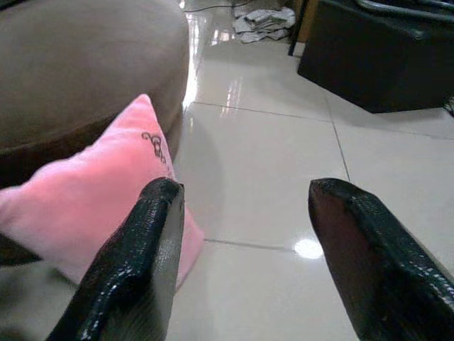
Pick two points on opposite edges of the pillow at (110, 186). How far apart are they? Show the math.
True size ≈ 23.2 cm
Opposite edges: (24, 246), (167, 149)
Apparent size = √((167 - 24)² + (246 - 149)²) = 173 px
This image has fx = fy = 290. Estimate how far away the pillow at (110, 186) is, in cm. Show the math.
Depth = focal length · true size / apparent size = 290 · 23.2 / 173 = 38.9 cm
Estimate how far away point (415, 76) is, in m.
0.983
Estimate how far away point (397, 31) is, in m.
0.898
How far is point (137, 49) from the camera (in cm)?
50.4
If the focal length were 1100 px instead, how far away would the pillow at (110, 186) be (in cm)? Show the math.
Depth = focal length · true size / apparent size = 1100 · 23.2 / 173 = 147.5 cm
